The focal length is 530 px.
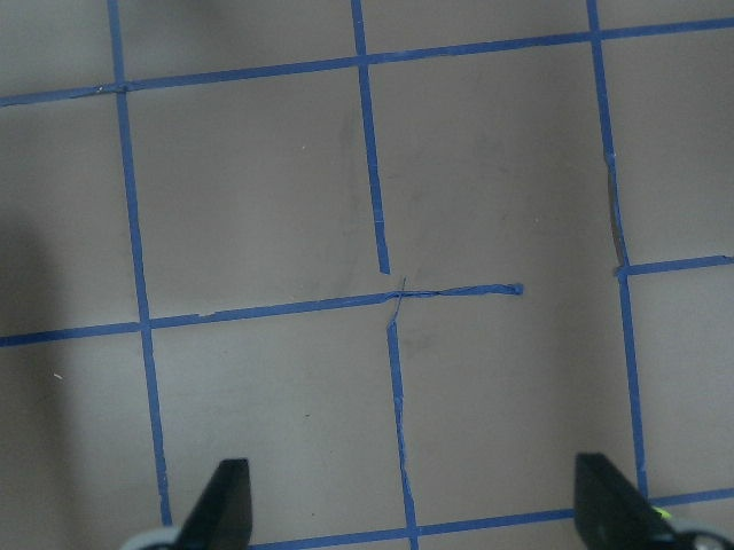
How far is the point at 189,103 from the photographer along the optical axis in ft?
1.751

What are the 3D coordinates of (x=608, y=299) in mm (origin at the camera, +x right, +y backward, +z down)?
(244, -541, 23)

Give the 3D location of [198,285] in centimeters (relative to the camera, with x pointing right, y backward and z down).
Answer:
(-17.1, -53.8, 0.9)

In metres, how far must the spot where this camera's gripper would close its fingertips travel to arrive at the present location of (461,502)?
0.430

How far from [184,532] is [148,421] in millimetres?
476

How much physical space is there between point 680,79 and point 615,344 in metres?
0.276

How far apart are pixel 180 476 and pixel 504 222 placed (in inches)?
16.44

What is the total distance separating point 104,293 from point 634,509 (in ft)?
1.749

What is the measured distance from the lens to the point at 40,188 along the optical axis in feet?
1.752

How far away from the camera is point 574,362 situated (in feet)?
1.779

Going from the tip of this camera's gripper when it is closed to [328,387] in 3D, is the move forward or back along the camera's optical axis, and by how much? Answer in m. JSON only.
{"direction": "forward", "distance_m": 0.381}

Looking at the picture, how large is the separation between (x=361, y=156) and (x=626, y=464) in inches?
16.36

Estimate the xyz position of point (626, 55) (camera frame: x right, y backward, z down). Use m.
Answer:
(0.261, -0.536, -0.224)

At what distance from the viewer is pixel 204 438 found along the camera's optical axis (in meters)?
0.541

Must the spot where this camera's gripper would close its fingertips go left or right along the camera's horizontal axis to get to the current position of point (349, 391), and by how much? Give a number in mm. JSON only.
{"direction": "left", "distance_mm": 32}

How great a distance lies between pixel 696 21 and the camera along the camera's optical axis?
0.535m

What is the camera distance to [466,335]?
54.1cm

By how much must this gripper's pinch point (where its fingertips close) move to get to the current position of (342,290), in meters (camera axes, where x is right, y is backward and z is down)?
(-0.039, -0.379, -0.044)

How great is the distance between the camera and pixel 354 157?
536mm

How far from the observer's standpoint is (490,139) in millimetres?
537

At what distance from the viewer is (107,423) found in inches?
21.25

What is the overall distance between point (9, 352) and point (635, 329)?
0.636m
